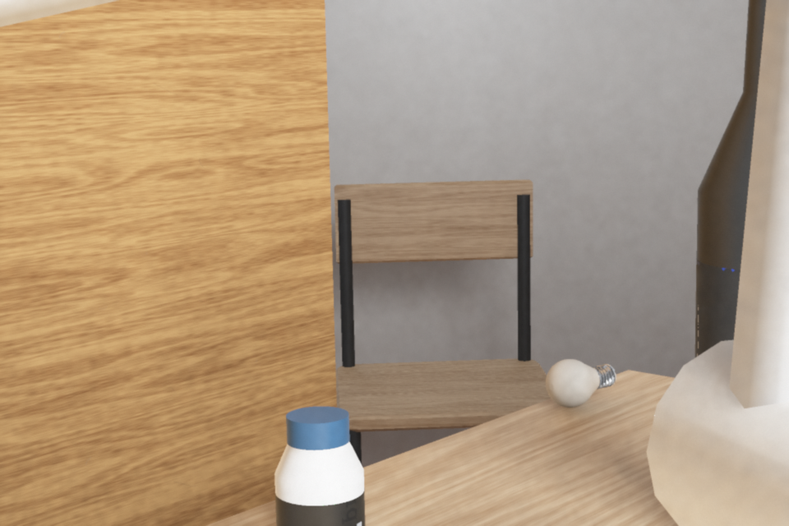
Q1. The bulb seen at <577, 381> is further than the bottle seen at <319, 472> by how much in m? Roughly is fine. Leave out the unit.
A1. 0.34

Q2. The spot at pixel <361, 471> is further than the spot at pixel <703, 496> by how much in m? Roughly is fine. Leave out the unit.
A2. 0.18

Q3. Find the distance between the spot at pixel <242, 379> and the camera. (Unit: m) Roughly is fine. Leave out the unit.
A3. 1.24

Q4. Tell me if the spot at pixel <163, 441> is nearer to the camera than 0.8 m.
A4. no

